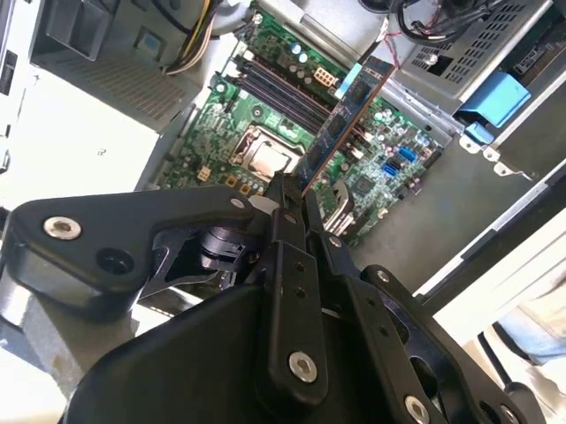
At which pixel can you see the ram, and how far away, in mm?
(342, 121), 144 mm

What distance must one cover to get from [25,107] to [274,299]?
0.752ft

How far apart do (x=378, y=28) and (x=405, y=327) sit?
0.326m

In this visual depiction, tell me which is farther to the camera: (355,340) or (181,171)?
(181,171)

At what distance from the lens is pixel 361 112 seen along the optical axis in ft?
0.449

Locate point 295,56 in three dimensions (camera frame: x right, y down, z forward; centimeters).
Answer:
(1.3, -14.9, 33.5)

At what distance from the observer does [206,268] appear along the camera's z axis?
4.12 inches

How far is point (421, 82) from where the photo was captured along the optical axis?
0.975 feet

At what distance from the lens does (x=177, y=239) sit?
91 millimetres

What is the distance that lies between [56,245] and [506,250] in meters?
0.288

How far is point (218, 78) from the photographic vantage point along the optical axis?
348 mm

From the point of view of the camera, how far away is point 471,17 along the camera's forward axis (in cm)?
25.5

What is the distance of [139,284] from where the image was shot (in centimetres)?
6.7

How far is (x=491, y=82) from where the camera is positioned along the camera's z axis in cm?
21.9

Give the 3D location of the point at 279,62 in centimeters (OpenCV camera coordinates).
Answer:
(-0.2, -14.3, 33.3)

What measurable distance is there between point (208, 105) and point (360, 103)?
25.6 centimetres

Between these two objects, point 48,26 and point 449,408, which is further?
point 48,26

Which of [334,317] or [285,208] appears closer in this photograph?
[334,317]
